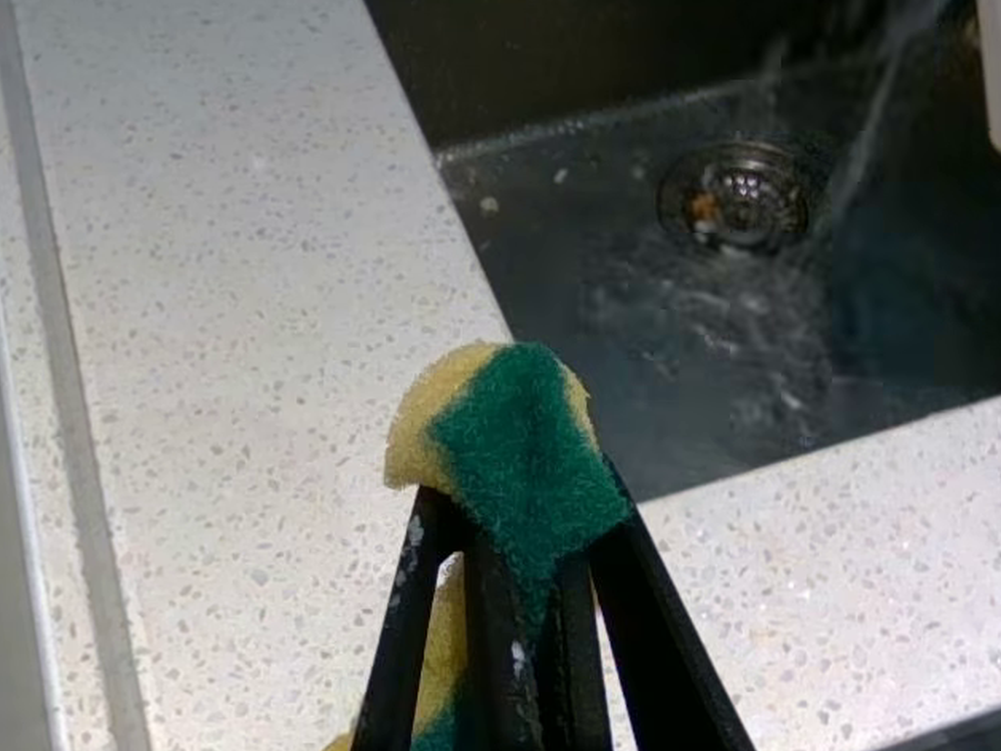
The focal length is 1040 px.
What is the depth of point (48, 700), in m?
0.289
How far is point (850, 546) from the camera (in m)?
0.350
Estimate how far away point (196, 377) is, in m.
0.382
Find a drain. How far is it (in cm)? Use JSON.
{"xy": [732, 192], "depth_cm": 69.2}
